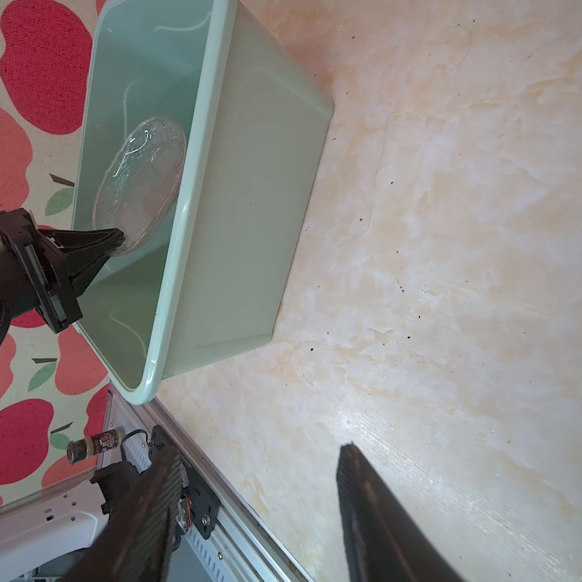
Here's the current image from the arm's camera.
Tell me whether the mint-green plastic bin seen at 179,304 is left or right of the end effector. left
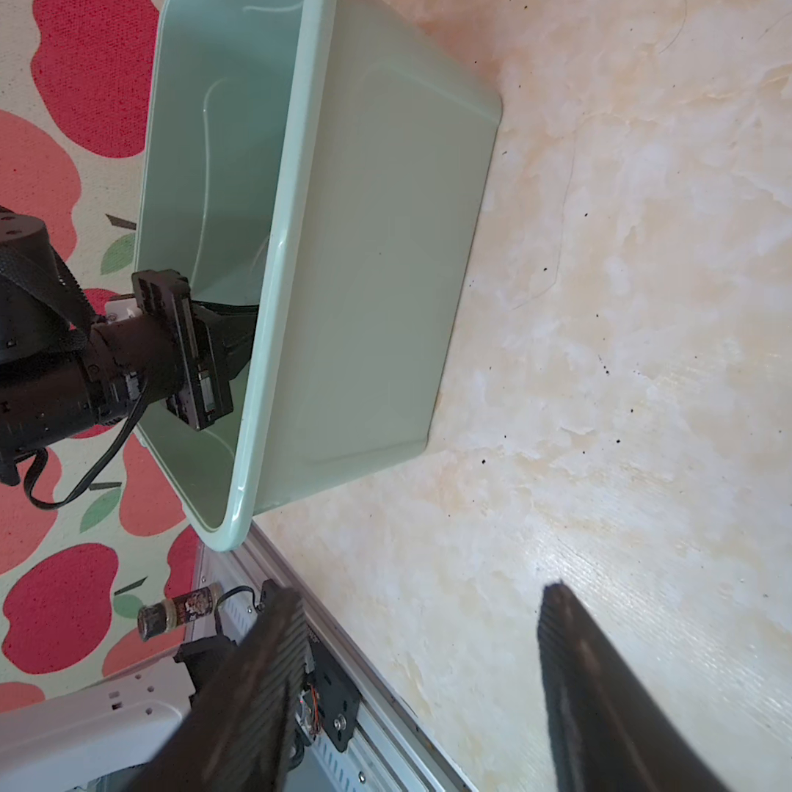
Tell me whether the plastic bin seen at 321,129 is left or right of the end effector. left
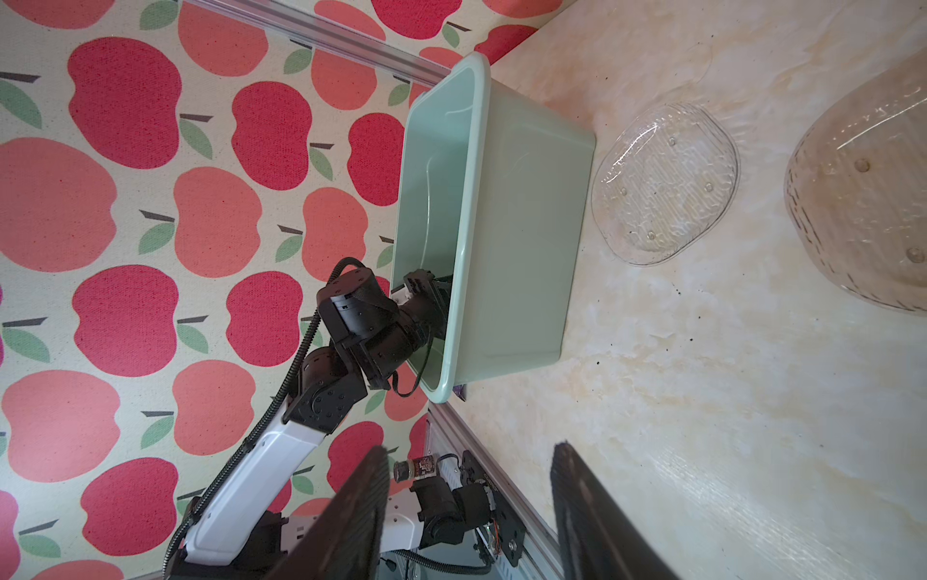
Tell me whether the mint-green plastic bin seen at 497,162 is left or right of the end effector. right
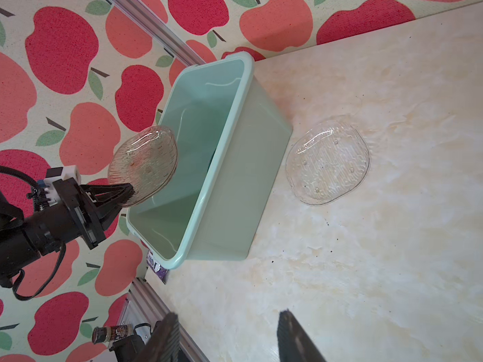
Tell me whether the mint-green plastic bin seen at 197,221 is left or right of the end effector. left
